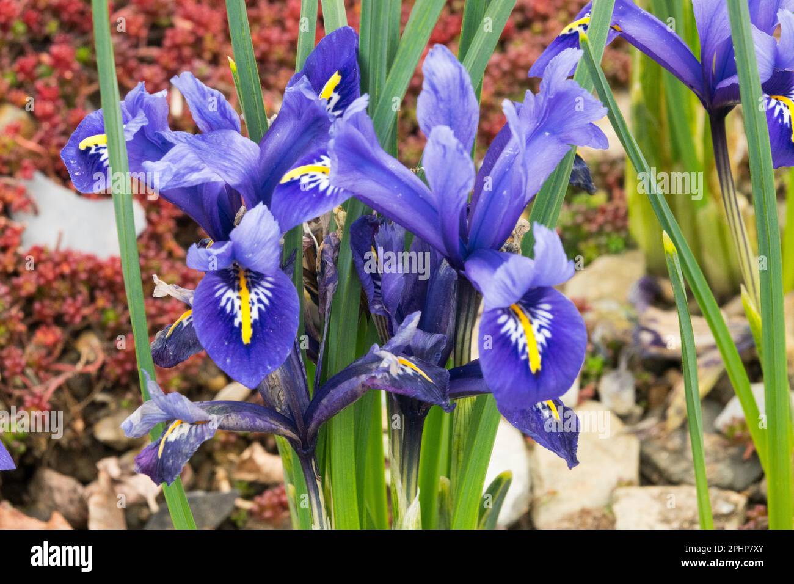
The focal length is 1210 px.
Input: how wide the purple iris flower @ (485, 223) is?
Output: 2.4 inches
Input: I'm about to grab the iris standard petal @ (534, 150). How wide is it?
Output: 0.5 inches
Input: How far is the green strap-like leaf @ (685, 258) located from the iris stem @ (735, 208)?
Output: 1.0 inches
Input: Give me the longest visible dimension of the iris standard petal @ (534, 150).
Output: 1.5 inches
